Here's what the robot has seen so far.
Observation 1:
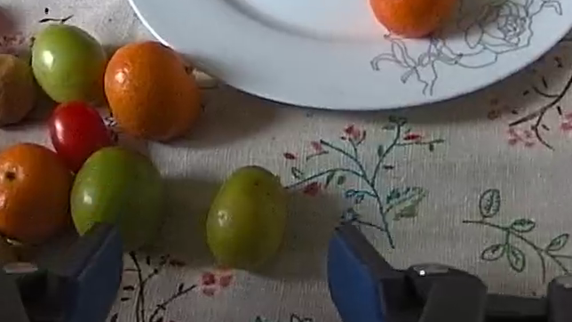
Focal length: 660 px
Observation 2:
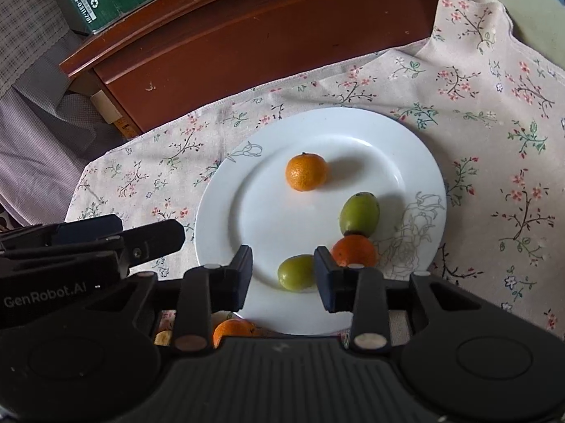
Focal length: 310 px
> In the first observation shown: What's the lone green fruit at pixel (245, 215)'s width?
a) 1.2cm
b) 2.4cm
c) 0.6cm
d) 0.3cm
b
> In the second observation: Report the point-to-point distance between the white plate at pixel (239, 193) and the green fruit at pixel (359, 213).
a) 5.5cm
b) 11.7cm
b
